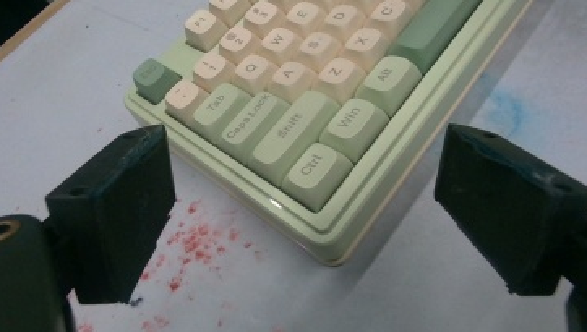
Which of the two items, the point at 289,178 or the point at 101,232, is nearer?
the point at 101,232

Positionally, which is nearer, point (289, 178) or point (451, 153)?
point (451, 153)

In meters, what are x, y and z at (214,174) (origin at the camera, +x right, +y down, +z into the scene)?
(-0.033, 0.003, 0.149)

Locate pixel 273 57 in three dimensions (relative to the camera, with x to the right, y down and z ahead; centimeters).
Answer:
(-0.9, -5.0, 16.2)

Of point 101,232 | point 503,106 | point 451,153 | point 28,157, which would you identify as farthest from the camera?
point 28,157

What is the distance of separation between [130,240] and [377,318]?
8.5cm

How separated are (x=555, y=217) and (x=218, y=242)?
12.4cm

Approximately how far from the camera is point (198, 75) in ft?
0.537

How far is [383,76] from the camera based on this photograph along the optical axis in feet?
0.447

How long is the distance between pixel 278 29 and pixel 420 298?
130 millimetres

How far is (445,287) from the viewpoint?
0.119m

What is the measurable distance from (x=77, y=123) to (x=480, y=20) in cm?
24.7

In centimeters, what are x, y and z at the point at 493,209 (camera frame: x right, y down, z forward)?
(4.6, 1.0, 8.2)

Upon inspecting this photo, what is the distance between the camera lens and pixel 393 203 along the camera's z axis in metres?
0.139

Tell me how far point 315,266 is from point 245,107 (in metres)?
0.071

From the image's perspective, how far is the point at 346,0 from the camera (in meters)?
0.166

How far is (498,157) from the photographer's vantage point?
0.267 ft

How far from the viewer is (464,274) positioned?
11.9cm

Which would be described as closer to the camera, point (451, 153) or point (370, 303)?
point (451, 153)

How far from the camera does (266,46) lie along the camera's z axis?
163mm

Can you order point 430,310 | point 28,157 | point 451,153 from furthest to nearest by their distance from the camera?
point 28,157 → point 430,310 → point 451,153

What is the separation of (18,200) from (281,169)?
0.189 m

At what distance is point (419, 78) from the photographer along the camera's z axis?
13.9 centimetres
